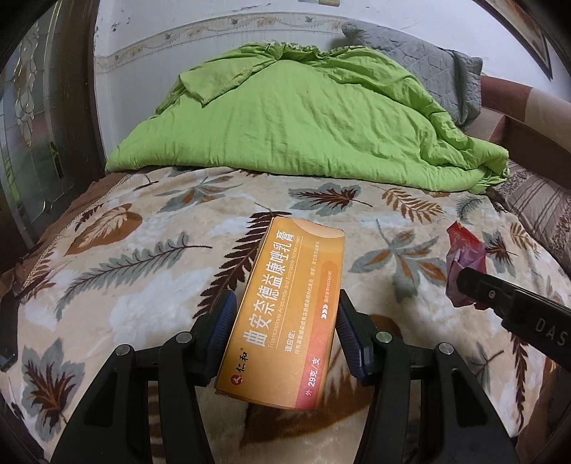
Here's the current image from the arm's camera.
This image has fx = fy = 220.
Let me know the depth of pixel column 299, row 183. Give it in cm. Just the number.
45.3
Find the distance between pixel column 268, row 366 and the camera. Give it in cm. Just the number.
7.9
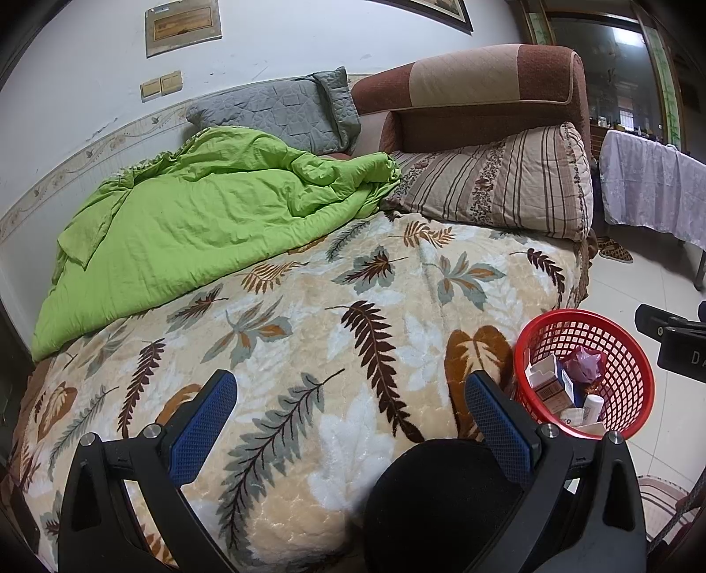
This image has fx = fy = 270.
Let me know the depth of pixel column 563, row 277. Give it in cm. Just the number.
38.6
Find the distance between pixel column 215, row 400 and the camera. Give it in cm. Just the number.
8.7
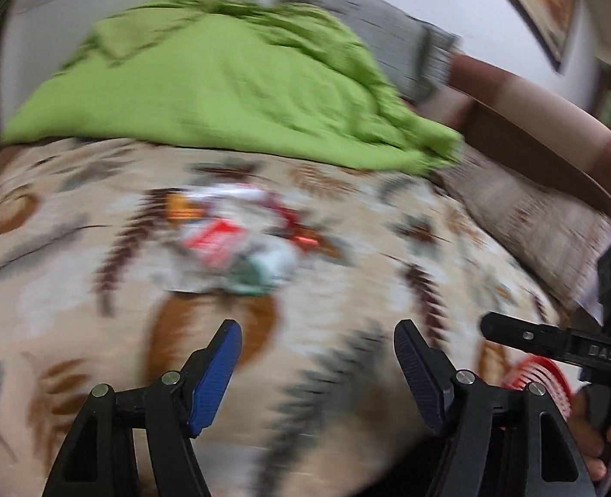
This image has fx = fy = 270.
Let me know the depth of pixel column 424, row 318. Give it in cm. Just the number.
29.7
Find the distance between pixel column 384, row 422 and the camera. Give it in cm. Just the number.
19.4
